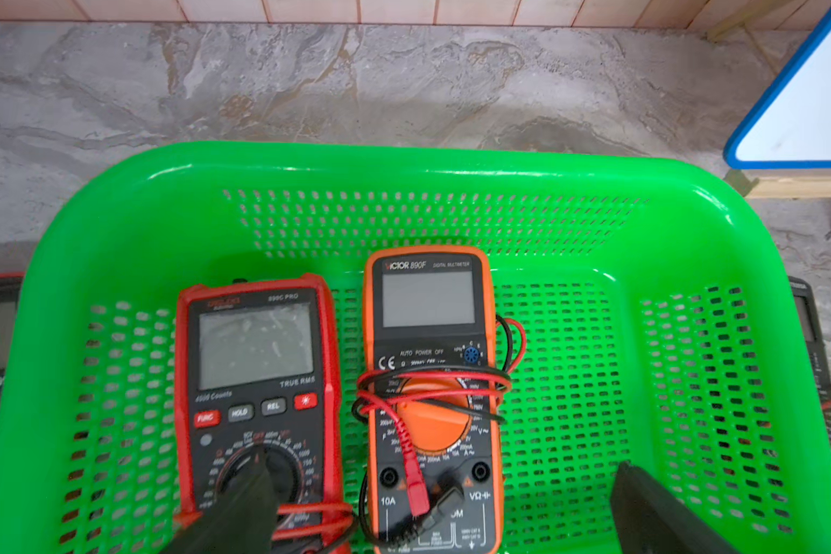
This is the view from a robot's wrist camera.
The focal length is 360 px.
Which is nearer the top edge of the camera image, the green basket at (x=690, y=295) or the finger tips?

The green basket at (x=690, y=295)

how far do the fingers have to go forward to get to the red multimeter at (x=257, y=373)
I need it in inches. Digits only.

3.3

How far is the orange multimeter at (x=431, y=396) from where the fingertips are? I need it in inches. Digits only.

3.9

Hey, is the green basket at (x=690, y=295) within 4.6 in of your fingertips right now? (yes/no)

No

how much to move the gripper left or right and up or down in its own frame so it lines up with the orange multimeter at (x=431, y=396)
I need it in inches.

left: 0.2, down: 2.0

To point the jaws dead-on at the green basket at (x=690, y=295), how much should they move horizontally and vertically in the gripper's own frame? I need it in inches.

right: 6.5, down: 1.2

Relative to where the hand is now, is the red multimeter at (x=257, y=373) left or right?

left

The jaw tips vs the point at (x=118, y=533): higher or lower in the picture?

Higher

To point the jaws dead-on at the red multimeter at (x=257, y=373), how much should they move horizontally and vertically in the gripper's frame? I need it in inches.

left: 3.7, down: 1.4

